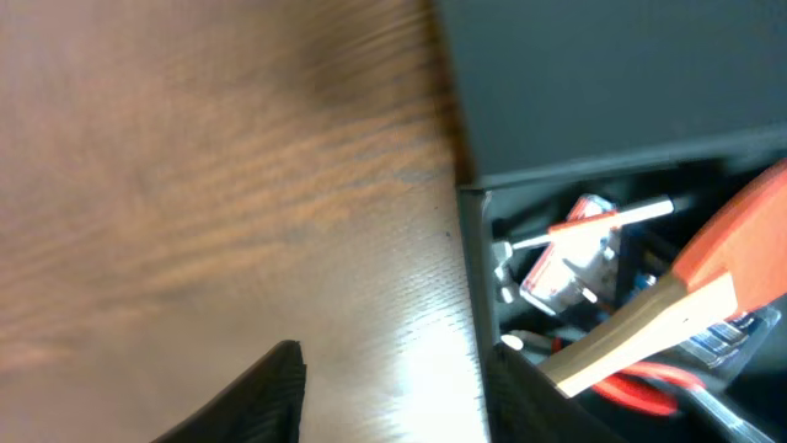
Dragging the orange scraper at (726, 278) to the left in the image: toward the centre or away from the centre?
Answer: toward the centre
If I tell the robot to shift its gripper rightward in the camera frame, will that help it reach the orange scraper at (726, 278)?
Answer: yes
If pixel rows were numbered from the bottom of the photo upward, which of the lid at (608, 84) or the orange scraper at (726, 278) would sit on a lower-numbered row?
Answer: the orange scraper
If the photo is cropped starting at the upper edge, would the orange scraper at (726, 278) be removed before the lid at (608, 84)?
Answer: no
